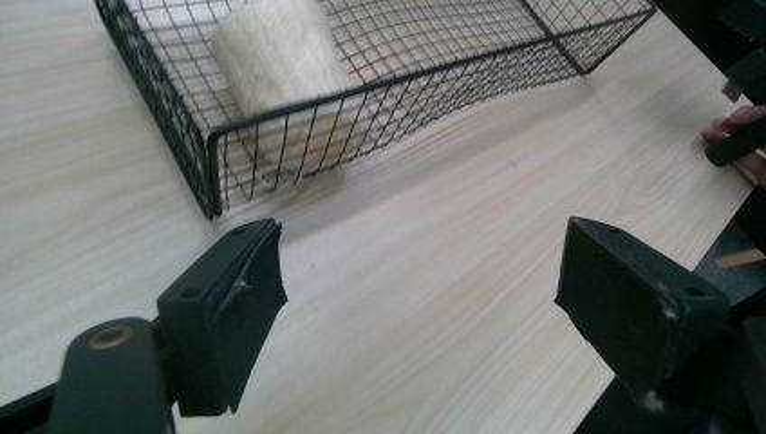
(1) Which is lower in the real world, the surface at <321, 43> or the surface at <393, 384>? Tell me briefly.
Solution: Of the surface at <321, 43> and the surface at <393, 384>, the surface at <393, 384> is lower.
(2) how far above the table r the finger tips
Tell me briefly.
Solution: The tool tip's height over the table is 0.110 meters.
